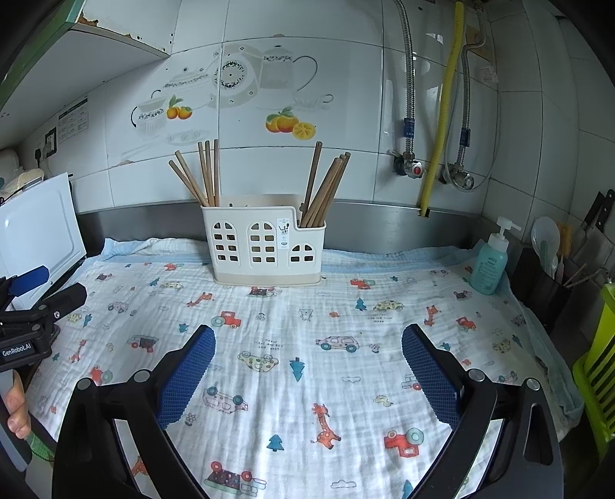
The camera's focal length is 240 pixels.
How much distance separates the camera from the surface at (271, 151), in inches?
17.2 in.

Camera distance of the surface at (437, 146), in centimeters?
40.2 cm.

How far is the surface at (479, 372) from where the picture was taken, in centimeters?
6.2 cm.

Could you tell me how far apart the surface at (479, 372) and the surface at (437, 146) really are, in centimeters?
49.3 cm.

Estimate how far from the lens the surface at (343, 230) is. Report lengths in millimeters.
497 mm.

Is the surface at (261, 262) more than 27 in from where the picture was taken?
No.

